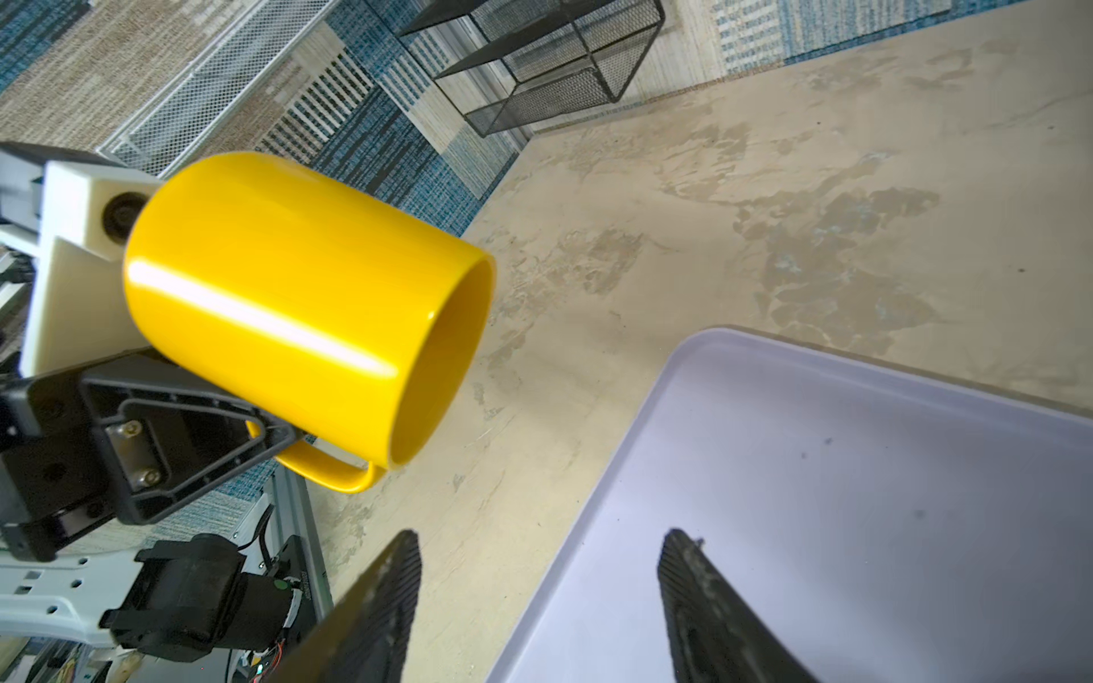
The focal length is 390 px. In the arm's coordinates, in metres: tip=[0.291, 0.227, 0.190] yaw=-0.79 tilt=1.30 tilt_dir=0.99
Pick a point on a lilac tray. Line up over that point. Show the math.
Lilac tray: pixel (886, 499)
Spot straight below the gripper: (734, 644)
Gap right in the image ≈ 0.090 m
Gap up in the image ≈ 0.047 m
Image right, in the arm's axes = (cos(yaw), sin(yaw)) = (cos(-0.79), sin(-0.79)) = (0.704, -0.710)
Image up, in the arm's axes = (-sin(yaw), cos(yaw)) = (0.710, 0.704)
Move = gap right × image right + gap up × image up = 0.090 × (0.704, -0.710) + 0.047 × (0.710, 0.704) = (0.097, -0.031) m
New position = tip + move = (0.291, 0.227) + (0.097, -0.031) = (0.388, 0.196) m
Length of the move = √(0.097² + (-0.031)²) = 0.102 m
Lined up before the move (within 0.02 m)? 0.102 ≥ 0.02, so no
